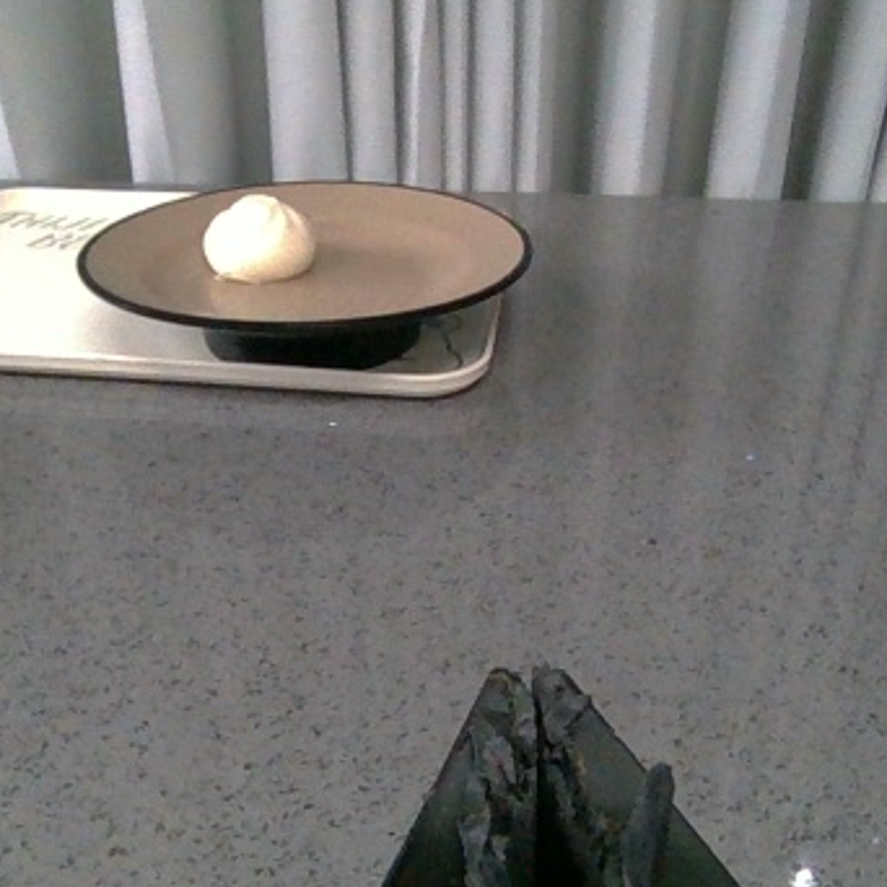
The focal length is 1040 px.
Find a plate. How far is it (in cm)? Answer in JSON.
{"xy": [408, 255], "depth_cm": 57.8}
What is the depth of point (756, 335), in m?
0.550
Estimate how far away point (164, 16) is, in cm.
73.4
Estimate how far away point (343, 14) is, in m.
0.731
